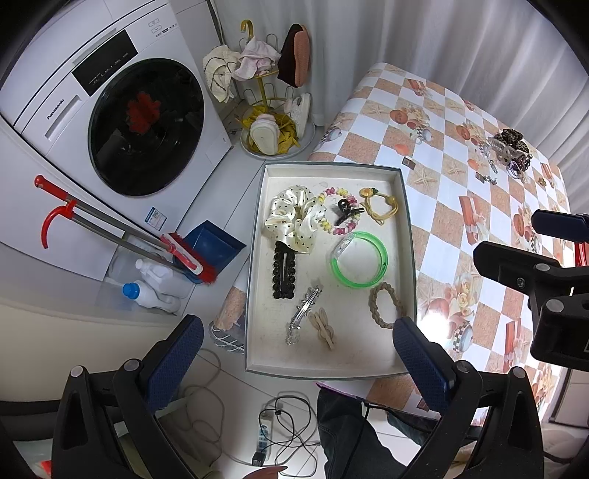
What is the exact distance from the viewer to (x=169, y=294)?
0.78 metres

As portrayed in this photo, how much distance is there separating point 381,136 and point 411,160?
72 millimetres

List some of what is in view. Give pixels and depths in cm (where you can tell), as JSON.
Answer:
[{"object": "braided brown hair tie", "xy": [384, 304]}, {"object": "shallow white tray", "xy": [331, 361], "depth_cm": 26.7}, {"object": "green bangle", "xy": [359, 259]}, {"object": "power strip", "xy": [264, 430], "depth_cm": 67.0}, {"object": "white washing machine", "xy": [110, 122]}, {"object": "dotted cream scrunchie", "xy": [295, 213], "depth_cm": 29.5}]

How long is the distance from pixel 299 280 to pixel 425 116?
455 mm

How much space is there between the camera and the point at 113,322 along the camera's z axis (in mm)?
420

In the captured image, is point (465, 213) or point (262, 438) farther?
point (262, 438)

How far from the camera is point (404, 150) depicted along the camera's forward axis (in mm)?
356

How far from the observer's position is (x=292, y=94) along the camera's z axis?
0.90m

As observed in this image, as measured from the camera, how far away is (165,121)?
0.59m

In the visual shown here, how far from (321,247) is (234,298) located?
141 millimetres

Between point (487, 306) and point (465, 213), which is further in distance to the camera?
point (465, 213)

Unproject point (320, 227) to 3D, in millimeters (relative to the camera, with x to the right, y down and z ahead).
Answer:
(32, -33, 315)

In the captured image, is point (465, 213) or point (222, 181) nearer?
point (465, 213)

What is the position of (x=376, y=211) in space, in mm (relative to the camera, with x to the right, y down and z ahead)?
(117, -59, 319)

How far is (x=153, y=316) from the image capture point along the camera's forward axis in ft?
2.19

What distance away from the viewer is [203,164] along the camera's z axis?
913 millimetres

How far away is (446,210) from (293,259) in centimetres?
27.0

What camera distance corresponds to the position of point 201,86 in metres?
0.64
